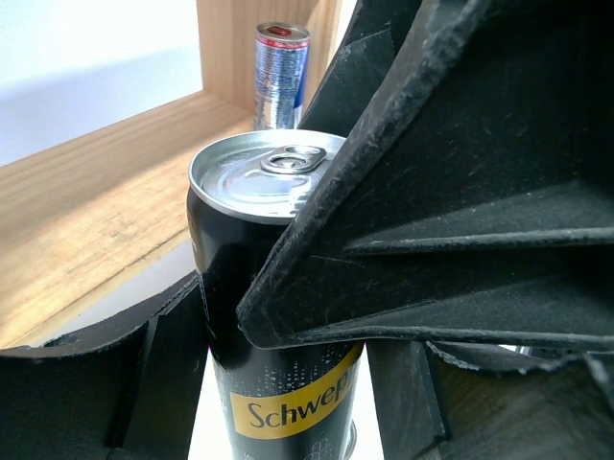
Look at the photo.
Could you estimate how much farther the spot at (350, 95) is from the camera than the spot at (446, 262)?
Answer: around 4.6 centimetres
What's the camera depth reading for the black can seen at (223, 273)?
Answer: around 9.4 centimetres
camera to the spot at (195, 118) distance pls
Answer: around 48.0 centimetres
